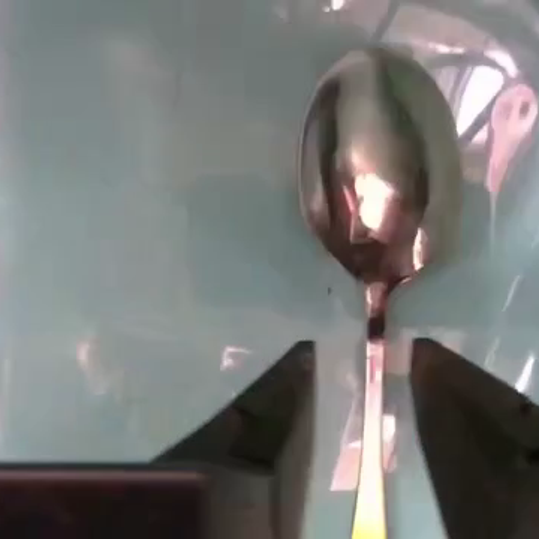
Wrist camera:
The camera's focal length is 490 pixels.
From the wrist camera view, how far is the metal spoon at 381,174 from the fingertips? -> Around 4.1 cm to the metal spoon at 381,174.
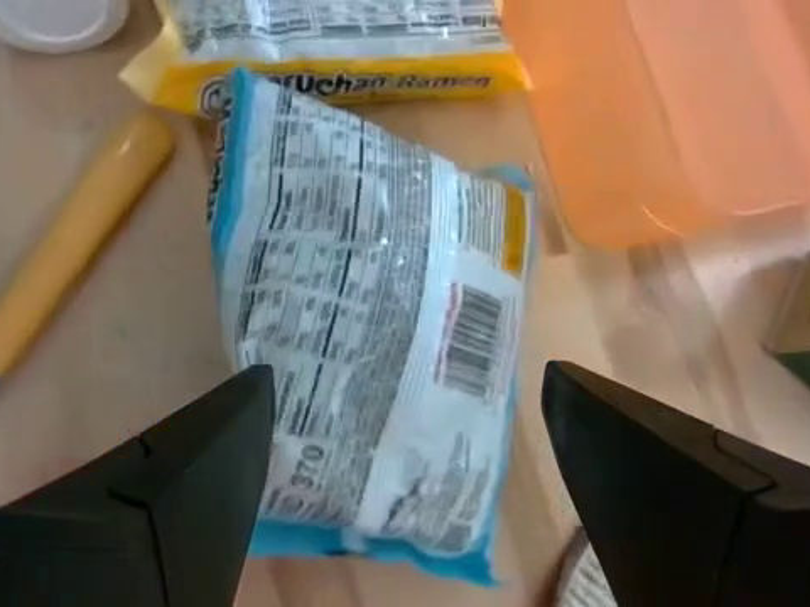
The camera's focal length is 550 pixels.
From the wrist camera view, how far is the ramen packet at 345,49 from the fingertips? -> Around 12.2 cm to the ramen packet at 345,49.
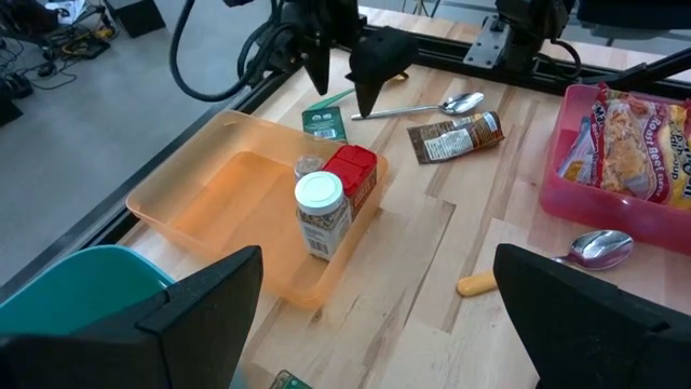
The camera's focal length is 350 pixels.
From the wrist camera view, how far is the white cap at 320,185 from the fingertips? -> Around 22.4 cm to the white cap at 320,185.
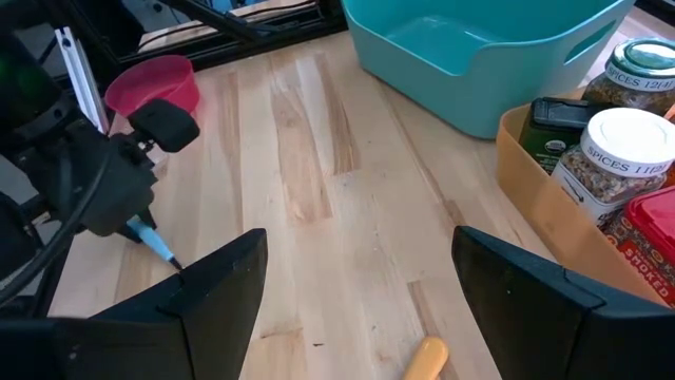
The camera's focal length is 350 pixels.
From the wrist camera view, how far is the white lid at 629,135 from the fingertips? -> Around 18.2 cm to the white lid at 629,135.
